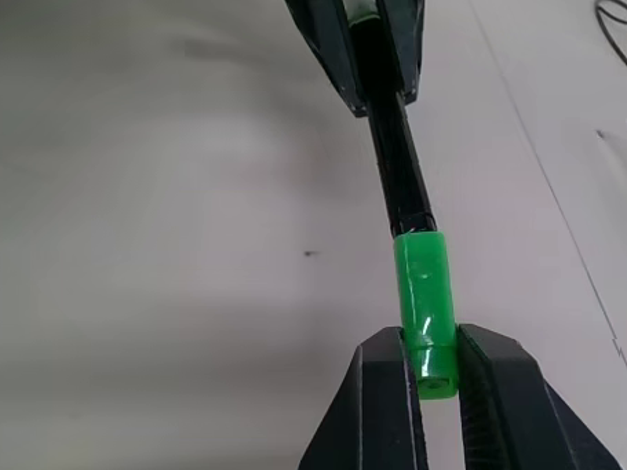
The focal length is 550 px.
Prompt: Longest visible extent of the cap seen at (423, 313)? In m, please. Format: JSON
Response: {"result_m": 0.033}

